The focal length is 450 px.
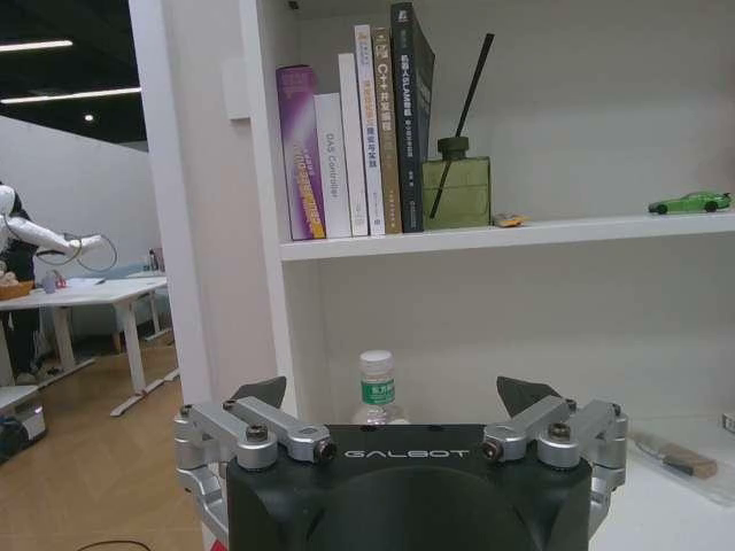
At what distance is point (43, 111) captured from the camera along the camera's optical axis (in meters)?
5.283

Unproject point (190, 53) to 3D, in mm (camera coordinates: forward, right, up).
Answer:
(708, -283, 362)

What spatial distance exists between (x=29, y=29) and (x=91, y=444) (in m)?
4.793

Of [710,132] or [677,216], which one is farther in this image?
[710,132]

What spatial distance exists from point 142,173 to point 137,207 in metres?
0.415

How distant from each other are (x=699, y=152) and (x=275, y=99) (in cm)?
63.8

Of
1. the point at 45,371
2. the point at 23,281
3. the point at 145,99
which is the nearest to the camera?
the point at 145,99

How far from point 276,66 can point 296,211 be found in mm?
172

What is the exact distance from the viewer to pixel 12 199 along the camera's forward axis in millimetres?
2489

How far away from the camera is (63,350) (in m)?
3.571

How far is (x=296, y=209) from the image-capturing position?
0.551 m

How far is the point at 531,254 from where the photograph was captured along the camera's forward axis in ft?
2.370

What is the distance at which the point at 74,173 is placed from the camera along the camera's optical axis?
13.440 feet

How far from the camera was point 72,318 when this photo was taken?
4.105 m

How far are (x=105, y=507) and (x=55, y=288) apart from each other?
1908 millimetres

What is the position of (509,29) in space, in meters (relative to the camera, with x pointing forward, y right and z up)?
(0.671, 0.210, 0.379)

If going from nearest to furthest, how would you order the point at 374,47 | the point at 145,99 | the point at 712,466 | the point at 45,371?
1. the point at 374,47
2. the point at 712,466
3. the point at 145,99
4. the point at 45,371

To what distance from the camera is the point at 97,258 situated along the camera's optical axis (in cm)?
394.0

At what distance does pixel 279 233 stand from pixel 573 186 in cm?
47.5

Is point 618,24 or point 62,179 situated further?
point 62,179

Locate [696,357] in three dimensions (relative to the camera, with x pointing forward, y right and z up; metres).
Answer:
(0.734, 0.536, -0.124)

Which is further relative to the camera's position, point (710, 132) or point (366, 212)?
point (710, 132)

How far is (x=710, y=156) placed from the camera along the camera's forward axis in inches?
27.01
